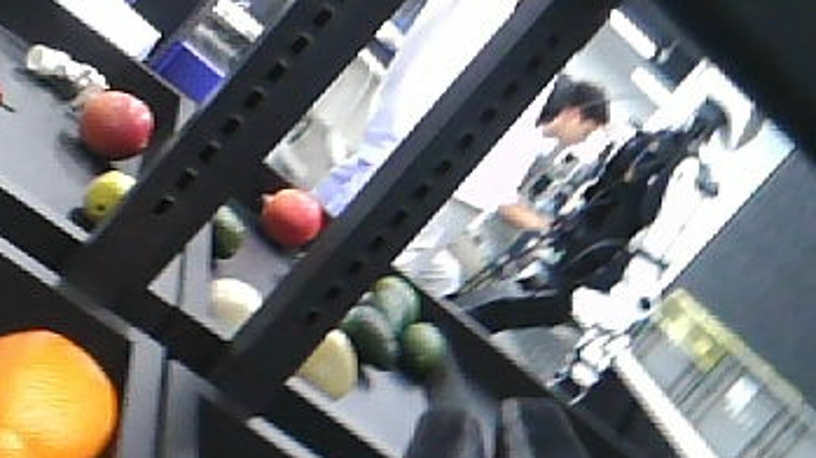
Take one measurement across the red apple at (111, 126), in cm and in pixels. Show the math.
Real size ≈ 7.9 cm
Edge pixels: (80, 126), (153, 126)
Apparent size = 153 − 80 = 73 px
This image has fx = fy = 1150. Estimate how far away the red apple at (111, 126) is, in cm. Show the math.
Distance = focal length × real size ÷ apparent size = 1150 × 7.9 ÷ 73 = 124.5 cm
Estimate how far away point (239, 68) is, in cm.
78.5
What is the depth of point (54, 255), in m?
0.868
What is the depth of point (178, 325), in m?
0.905
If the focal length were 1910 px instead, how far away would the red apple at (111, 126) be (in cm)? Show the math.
Distance = focal length × real size ÷ apparent size = 1910 × 7.9 ÷ 73 = 206.7 cm
